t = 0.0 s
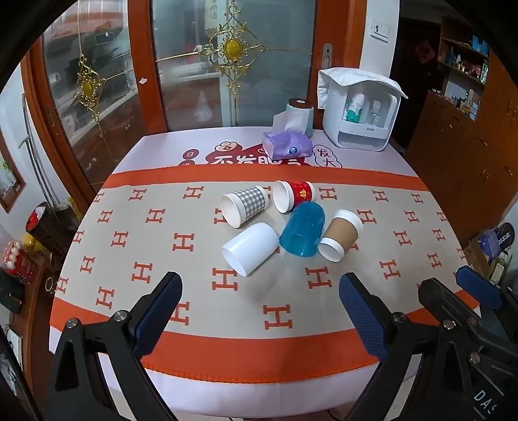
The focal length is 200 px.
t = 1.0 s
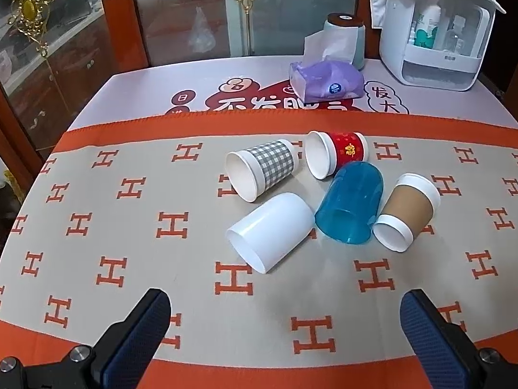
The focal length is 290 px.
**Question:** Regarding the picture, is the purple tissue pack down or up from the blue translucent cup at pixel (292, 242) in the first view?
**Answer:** up

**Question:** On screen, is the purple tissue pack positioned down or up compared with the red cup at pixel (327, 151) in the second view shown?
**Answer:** up

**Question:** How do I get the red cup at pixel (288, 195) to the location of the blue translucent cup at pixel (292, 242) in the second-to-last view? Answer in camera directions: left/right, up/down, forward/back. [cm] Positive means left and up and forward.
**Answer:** -0.4, -9.2, -2.2

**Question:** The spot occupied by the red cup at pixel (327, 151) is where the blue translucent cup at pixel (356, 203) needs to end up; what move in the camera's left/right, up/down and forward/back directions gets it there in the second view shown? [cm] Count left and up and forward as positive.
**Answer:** +2.6, +7.2, +5.2

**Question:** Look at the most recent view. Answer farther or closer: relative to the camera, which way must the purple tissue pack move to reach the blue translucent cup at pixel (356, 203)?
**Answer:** closer

